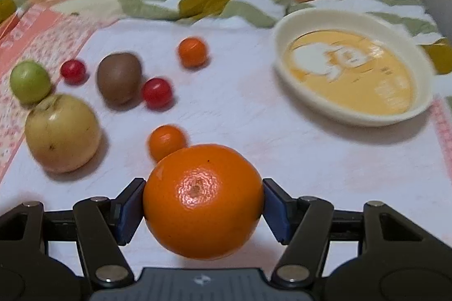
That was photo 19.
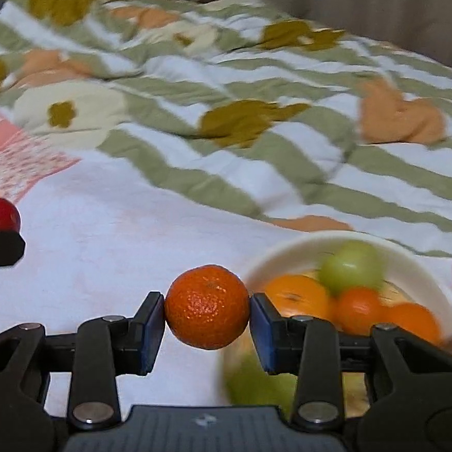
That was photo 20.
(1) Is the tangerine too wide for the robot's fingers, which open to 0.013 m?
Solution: yes
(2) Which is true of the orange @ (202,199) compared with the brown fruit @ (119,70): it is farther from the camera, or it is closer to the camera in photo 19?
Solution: closer
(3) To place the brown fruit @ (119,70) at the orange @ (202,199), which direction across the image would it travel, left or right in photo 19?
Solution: right
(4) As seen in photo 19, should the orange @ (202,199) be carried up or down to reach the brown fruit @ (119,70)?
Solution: up
